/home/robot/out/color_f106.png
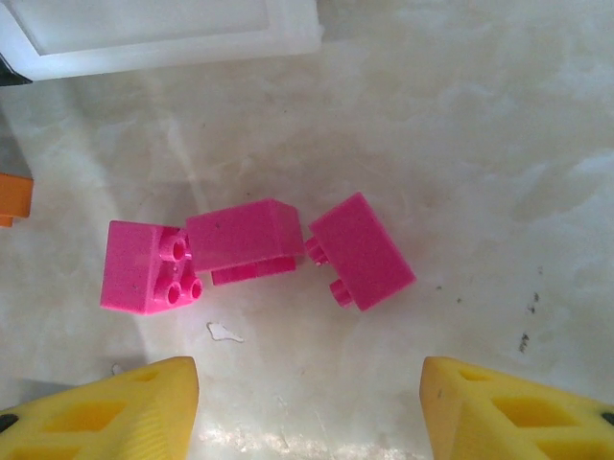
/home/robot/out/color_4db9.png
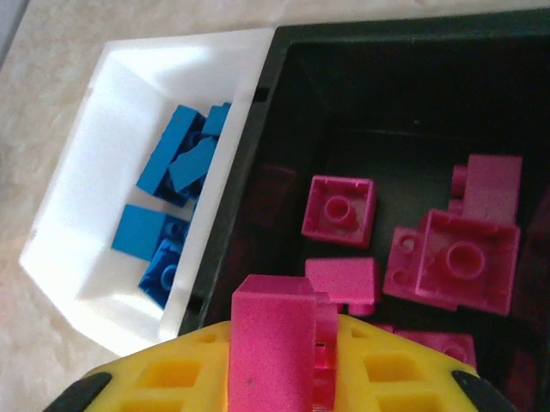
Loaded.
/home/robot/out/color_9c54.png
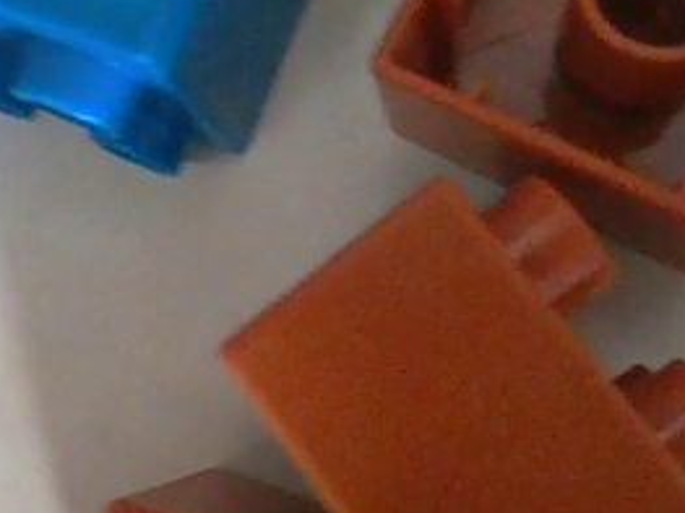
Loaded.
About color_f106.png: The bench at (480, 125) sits 13.6 cm from the camera.
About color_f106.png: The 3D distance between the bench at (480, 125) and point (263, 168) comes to 8.4 cm.
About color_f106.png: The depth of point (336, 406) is 14.4 cm.
